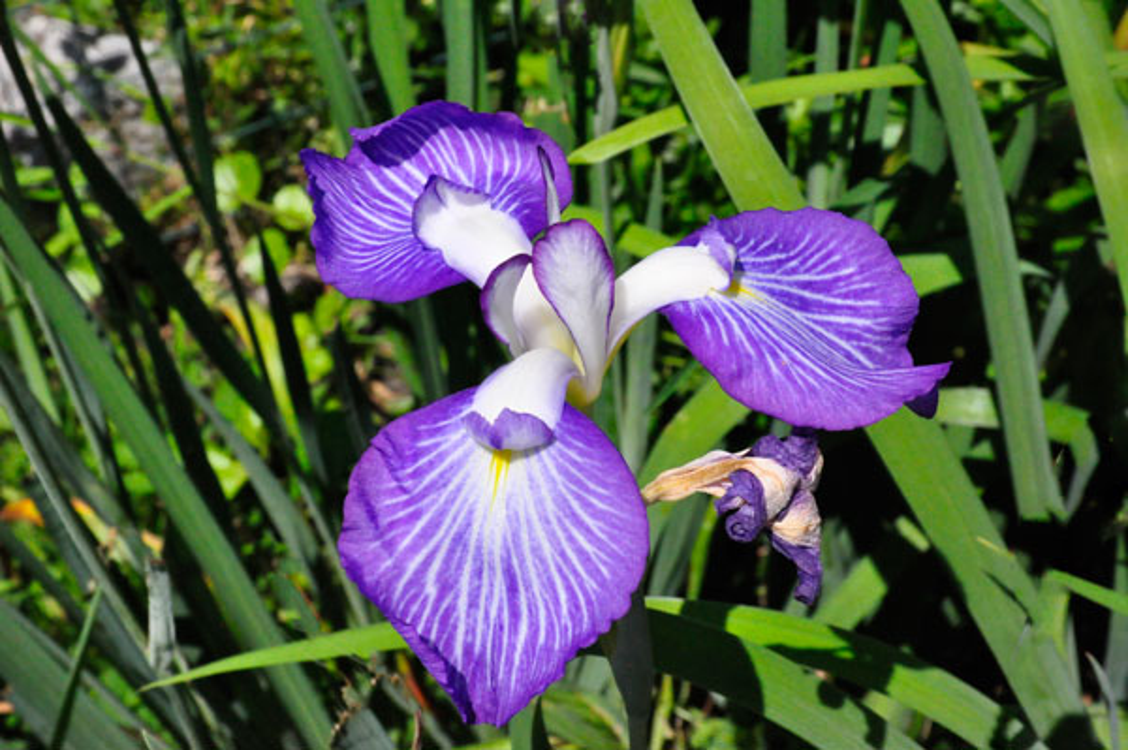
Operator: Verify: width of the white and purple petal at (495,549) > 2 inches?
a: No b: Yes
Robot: b
